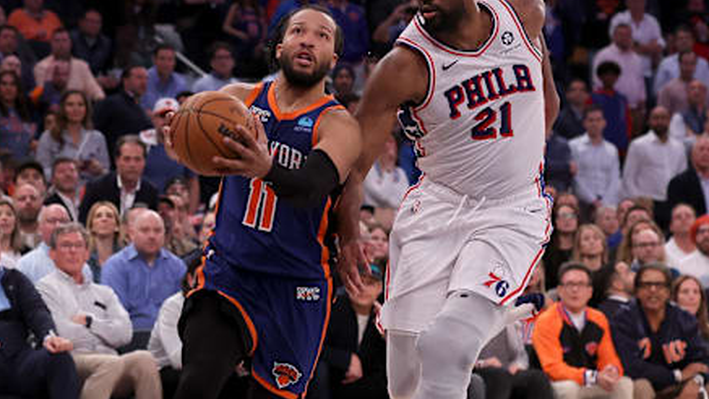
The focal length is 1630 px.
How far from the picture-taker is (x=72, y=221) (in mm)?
12192

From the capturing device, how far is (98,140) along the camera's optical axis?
14187 mm

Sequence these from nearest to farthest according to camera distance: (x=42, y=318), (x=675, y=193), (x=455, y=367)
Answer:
(x=455, y=367) < (x=42, y=318) < (x=675, y=193)

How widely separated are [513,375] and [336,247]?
603cm

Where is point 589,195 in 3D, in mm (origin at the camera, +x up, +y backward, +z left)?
(40, -16405, -2360)

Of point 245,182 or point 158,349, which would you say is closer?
point 245,182

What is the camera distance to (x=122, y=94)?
586 inches

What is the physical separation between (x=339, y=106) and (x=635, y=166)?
11.1 meters

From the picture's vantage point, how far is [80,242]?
11182 millimetres

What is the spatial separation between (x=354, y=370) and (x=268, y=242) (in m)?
5.77

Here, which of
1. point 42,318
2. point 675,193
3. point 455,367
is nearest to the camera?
point 455,367

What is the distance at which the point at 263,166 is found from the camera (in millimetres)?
5241

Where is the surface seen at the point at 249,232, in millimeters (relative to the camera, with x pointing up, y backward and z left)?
(-120, -5877, 382)

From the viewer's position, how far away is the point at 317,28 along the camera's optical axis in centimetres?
598

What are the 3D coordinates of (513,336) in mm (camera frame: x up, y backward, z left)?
(-1021, -12142, -1183)

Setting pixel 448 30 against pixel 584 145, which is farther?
pixel 584 145

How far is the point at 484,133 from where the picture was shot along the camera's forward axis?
6.13m

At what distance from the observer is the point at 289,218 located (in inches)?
232

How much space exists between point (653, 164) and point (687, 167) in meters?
0.36

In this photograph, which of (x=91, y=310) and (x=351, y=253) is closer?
(x=351, y=253)

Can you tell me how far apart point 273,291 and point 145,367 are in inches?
201

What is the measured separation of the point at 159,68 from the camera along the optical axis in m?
15.7

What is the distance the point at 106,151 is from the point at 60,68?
3.70 ft
